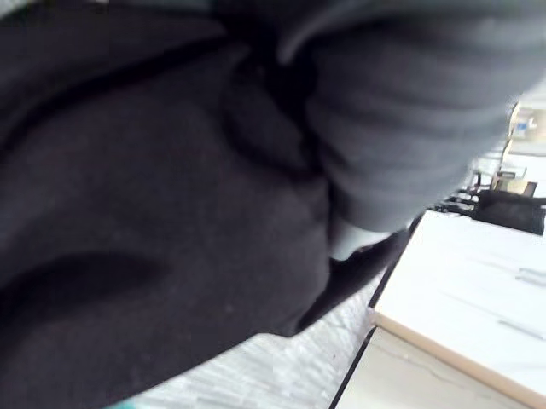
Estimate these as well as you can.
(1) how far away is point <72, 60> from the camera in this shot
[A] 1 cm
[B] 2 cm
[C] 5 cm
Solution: [C] 5 cm
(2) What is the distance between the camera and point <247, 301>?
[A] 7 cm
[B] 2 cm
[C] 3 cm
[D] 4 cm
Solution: [A] 7 cm
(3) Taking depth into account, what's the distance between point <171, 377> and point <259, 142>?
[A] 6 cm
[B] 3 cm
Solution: [A] 6 cm
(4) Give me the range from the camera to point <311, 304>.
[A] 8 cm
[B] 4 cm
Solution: [A] 8 cm
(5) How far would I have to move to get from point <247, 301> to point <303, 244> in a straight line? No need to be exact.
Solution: 2 cm
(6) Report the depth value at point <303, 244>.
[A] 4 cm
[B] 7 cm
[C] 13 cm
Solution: [B] 7 cm
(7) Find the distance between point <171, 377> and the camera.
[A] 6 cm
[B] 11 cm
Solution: [A] 6 cm
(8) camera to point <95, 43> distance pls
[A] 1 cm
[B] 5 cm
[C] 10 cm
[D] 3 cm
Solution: [B] 5 cm
